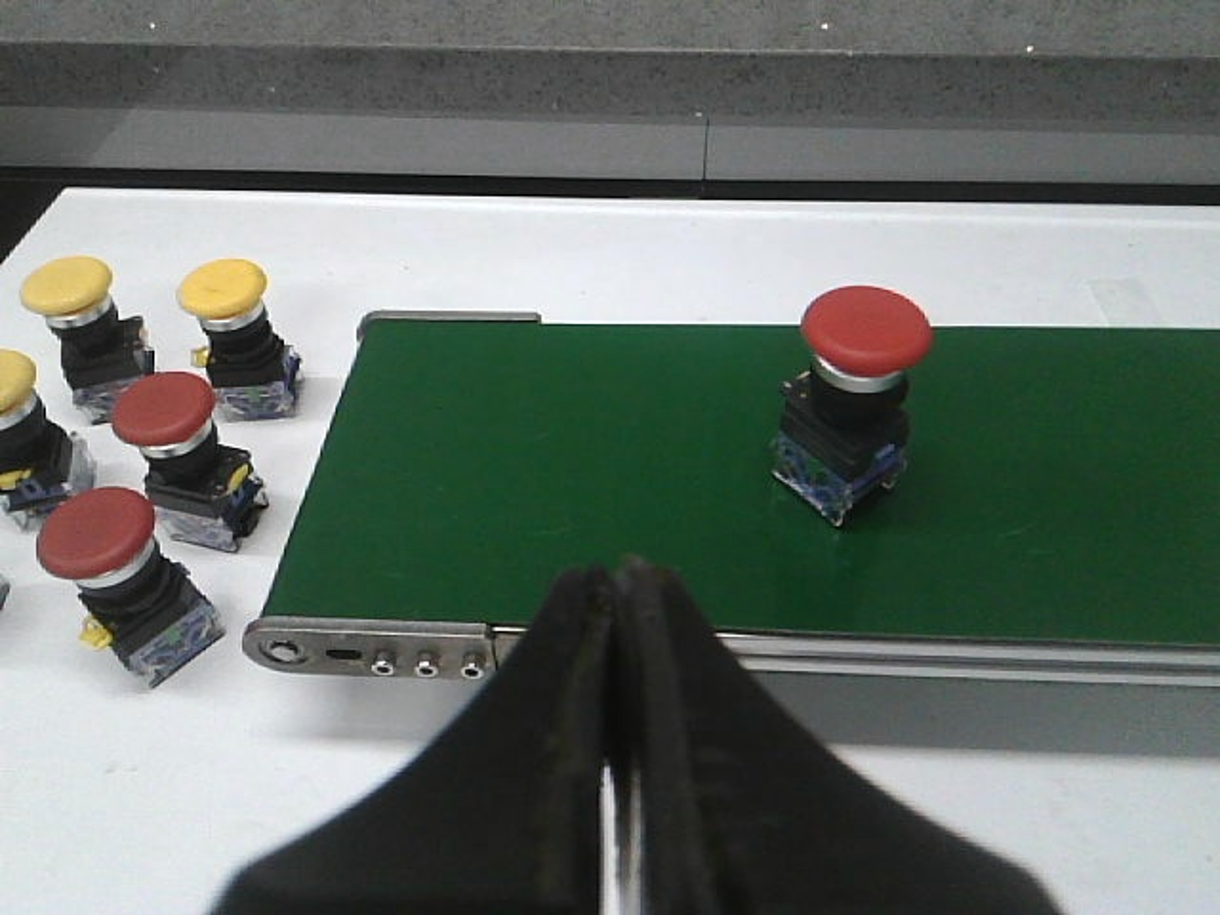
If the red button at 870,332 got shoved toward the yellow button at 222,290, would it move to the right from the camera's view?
No
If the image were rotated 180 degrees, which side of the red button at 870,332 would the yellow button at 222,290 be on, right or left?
Right
